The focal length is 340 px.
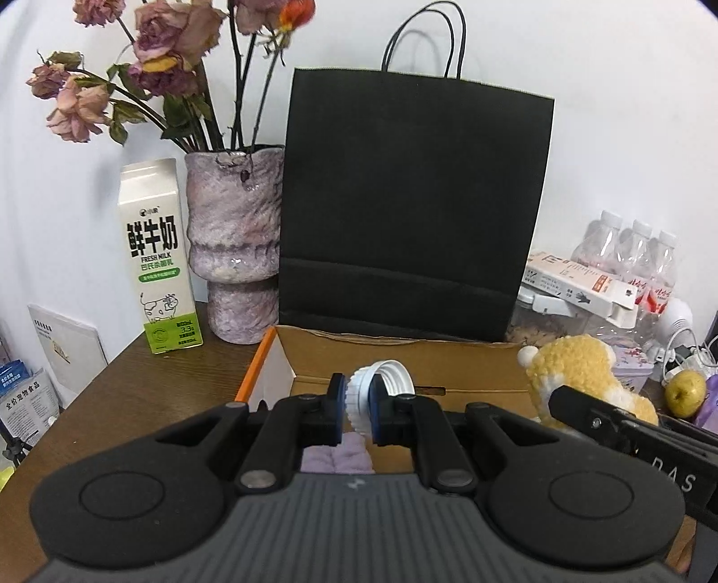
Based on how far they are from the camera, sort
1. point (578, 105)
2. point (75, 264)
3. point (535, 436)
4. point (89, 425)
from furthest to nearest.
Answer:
point (75, 264) > point (578, 105) > point (89, 425) > point (535, 436)

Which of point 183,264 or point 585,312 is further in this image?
point 183,264

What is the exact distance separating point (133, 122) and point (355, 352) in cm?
34.4

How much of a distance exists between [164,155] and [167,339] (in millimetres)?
286

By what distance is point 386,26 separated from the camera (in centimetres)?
30.7

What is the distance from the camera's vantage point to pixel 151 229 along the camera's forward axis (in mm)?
308

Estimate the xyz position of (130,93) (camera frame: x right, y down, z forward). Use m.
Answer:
(-0.258, -0.235, 0.261)

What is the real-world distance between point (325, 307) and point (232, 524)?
0.320 m

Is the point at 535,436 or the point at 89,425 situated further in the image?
the point at 89,425

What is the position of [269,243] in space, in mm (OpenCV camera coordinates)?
(-96, -62, 357)

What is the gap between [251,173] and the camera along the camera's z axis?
31.0 centimetres

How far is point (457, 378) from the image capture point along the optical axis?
351 millimetres

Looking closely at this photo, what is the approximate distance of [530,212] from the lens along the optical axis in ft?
0.905

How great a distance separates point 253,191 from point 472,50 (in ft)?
1.025

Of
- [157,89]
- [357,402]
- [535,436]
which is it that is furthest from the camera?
[157,89]

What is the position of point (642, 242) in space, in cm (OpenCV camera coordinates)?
(40.4, -8.0, 34.0)

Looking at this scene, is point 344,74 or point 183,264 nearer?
point 344,74

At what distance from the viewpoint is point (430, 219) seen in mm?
305

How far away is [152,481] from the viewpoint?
0.050m

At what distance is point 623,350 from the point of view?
340 mm

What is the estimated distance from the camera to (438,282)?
0.329 meters

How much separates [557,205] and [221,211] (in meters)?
0.409

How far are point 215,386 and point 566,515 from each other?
358 mm
